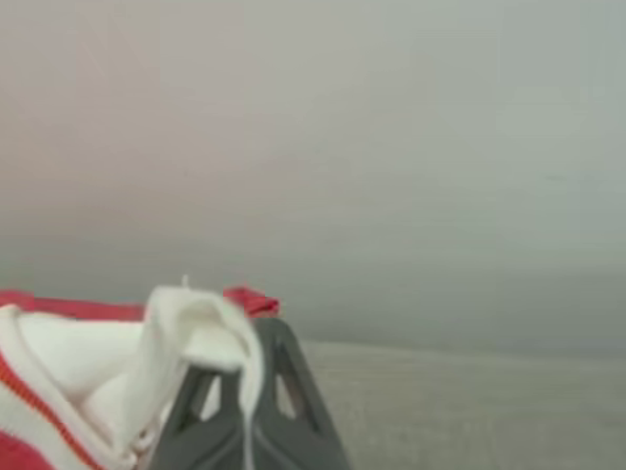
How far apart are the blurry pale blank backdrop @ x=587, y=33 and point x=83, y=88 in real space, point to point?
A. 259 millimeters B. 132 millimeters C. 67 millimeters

A. 259 millimeters

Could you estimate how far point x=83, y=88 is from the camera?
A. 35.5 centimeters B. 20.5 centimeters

A. 35.5 centimeters

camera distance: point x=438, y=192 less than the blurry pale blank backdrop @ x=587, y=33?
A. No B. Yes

A. No

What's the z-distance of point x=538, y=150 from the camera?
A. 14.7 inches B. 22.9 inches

A. 14.7 inches

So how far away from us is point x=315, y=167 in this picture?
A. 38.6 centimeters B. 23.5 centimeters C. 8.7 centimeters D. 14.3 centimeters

A. 38.6 centimeters

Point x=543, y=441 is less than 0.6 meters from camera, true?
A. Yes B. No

A. Yes

